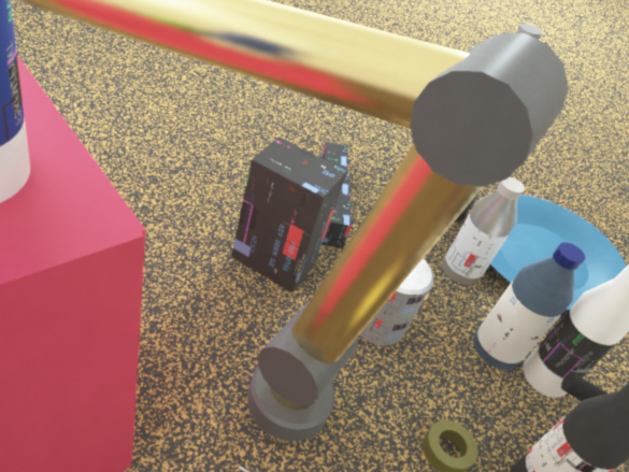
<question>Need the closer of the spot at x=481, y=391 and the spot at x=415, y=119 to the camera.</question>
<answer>Of the spot at x=481, y=391 and the spot at x=415, y=119, nearest the camera position is the spot at x=415, y=119.</answer>
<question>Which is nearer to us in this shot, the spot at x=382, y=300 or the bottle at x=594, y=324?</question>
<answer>Comparing the spot at x=382, y=300 and the bottle at x=594, y=324, the smaller distance from the camera belongs to the spot at x=382, y=300.</answer>
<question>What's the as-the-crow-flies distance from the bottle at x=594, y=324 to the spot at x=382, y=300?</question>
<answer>A straight line from the bottle at x=594, y=324 to the spot at x=382, y=300 would be 321 millimetres long.</answer>
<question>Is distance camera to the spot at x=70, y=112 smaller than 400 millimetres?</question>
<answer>No</answer>
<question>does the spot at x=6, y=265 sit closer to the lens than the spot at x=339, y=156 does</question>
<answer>Yes</answer>
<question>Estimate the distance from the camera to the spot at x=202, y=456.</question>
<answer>The spot at x=202, y=456 lies at roughly 605 millimetres from the camera.</answer>
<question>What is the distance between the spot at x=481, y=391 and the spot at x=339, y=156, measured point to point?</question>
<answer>The segment joining the spot at x=481, y=391 and the spot at x=339, y=156 has a length of 410 millimetres.</answer>
